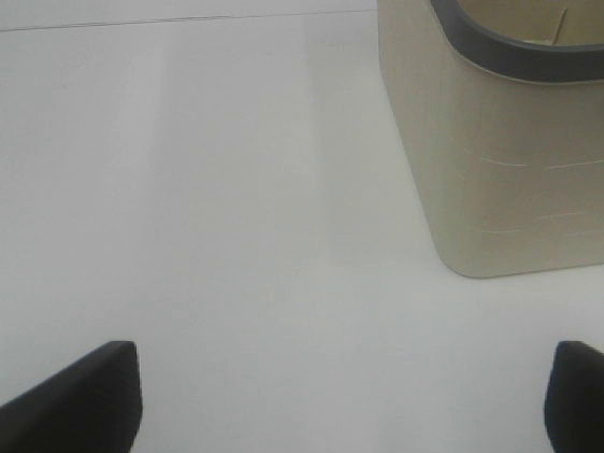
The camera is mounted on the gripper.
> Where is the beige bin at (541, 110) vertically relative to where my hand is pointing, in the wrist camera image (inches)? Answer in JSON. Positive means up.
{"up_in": 1.4}
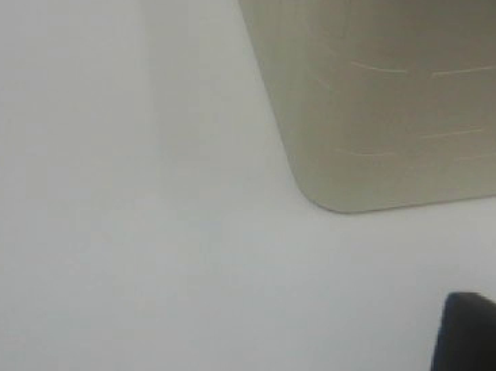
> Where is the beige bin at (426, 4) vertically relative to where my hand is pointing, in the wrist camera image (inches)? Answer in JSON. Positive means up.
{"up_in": 1.3}
